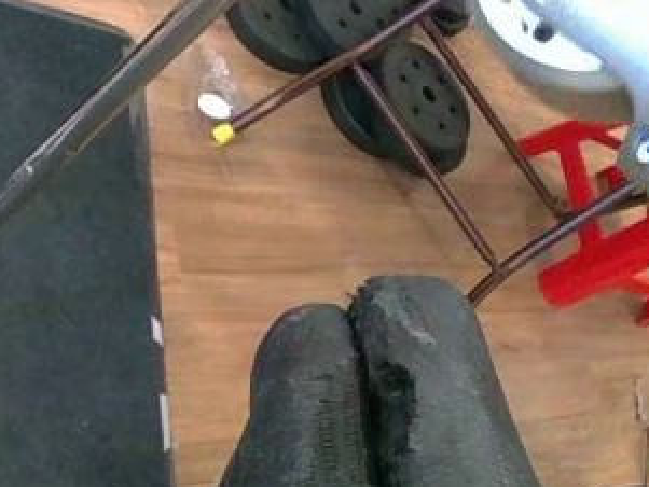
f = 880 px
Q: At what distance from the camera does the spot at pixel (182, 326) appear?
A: Looks like 1.012 metres.
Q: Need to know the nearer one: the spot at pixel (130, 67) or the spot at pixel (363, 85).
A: The spot at pixel (130, 67), by the look of it.
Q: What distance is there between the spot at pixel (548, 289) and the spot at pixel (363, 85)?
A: It comes to 0.545 metres.
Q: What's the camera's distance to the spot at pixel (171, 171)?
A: The depth is 1.065 metres.
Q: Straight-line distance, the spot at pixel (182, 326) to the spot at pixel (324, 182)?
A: Just about 0.336 metres.
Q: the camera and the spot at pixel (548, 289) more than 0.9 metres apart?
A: yes
